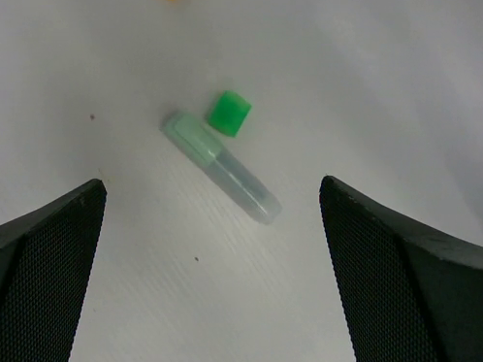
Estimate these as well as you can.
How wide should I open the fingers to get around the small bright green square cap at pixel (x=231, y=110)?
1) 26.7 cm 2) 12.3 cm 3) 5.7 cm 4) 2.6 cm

4

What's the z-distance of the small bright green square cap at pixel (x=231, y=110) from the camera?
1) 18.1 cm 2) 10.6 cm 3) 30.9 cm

3

